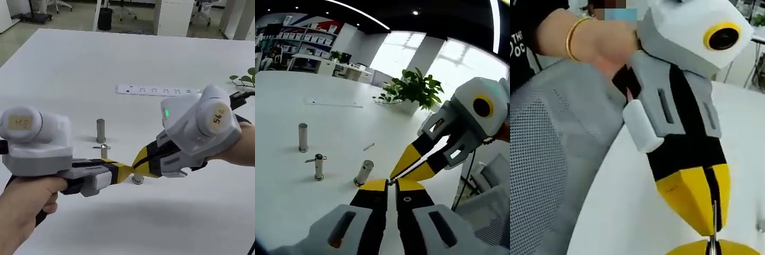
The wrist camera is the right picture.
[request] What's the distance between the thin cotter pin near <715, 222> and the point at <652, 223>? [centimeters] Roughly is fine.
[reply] around 13 cm
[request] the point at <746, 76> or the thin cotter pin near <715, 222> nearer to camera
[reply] the thin cotter pin near <715, 222>
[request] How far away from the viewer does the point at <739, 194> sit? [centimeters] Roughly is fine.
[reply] around 22 cm
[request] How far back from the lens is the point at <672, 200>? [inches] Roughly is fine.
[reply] around 4 in
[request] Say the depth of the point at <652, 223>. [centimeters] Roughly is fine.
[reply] around 20 cm
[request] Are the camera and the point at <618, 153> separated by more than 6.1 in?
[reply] yep
